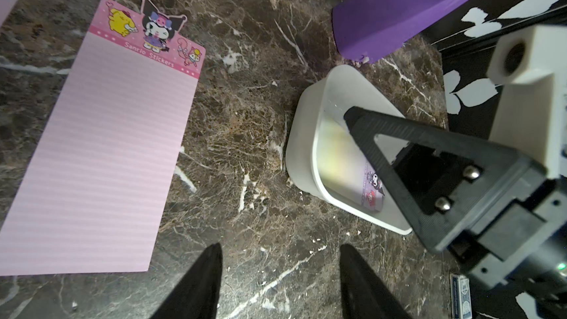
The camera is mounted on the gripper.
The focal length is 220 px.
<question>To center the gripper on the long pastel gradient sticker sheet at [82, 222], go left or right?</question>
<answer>Left.</answer>
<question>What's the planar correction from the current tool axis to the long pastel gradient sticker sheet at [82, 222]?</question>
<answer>Left by 14.7 centimeters / down by 4.8 centimeters.</answer>
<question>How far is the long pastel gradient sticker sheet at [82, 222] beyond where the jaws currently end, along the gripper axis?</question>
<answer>5.8 centimeters.</answer>
